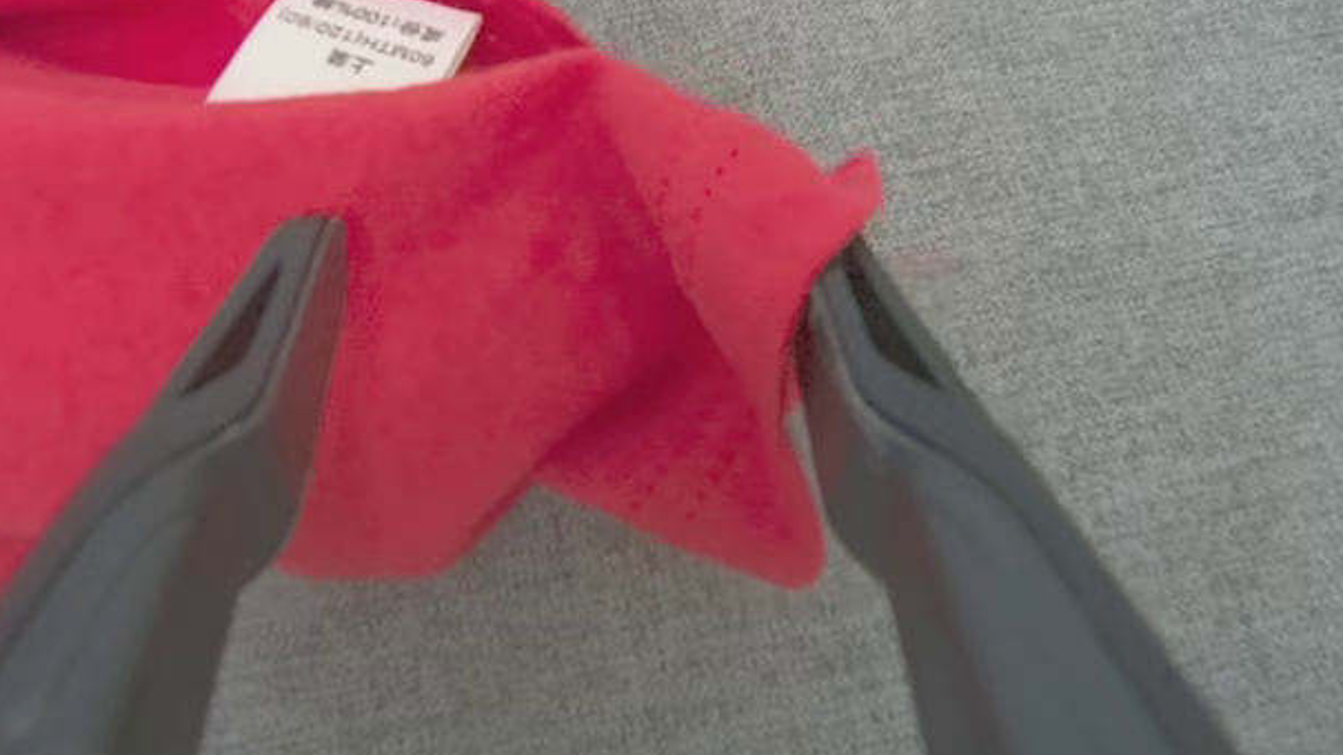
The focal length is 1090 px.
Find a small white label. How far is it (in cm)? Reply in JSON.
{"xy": [345, 38], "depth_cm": 14.4}
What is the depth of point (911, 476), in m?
0.078
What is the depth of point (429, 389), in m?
0.121
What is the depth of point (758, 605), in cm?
13.4
